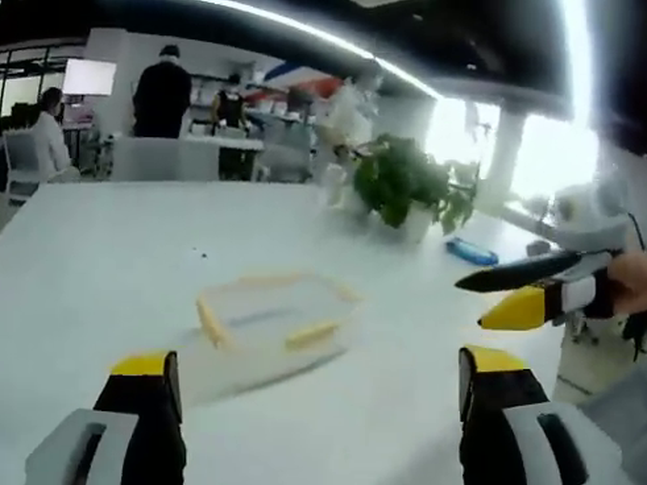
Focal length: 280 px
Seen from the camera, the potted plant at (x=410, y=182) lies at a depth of 28.0 in.
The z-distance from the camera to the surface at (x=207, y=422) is 8.1 in.
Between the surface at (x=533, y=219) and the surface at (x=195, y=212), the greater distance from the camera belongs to the surface at (x=533, y=219).
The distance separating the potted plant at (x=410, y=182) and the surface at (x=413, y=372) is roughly 20.5 in.
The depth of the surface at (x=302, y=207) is 37.2 in.
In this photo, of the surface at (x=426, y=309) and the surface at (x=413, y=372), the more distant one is the surface at (x=426, y=309).
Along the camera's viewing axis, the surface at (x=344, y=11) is 114.8 in out.
